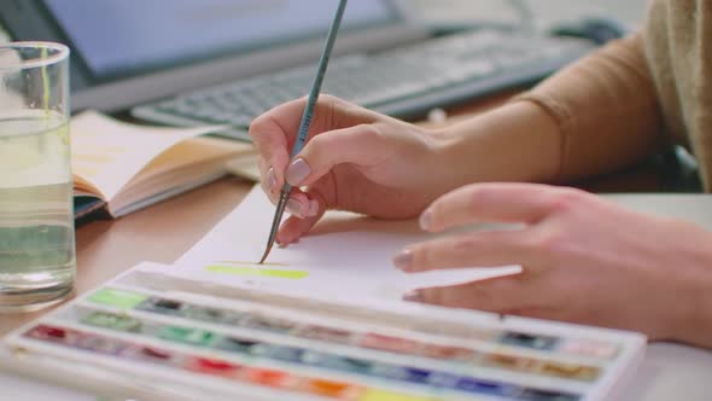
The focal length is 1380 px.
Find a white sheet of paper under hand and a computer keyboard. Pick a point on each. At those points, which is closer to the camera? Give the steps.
White sheet of paper under hand: at (320, 256), depth: about 84.7 cm
Computer keyboard: at (381, 80), depth: about 114.8 cm
Comparison: 84.7 < 114.8
Closer to the camera: white sheet of paper under hand
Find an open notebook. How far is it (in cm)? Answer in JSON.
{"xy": [143, 162], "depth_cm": 94.1}
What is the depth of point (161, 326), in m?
0.733
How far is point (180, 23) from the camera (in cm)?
116.7
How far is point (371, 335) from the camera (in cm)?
71.8
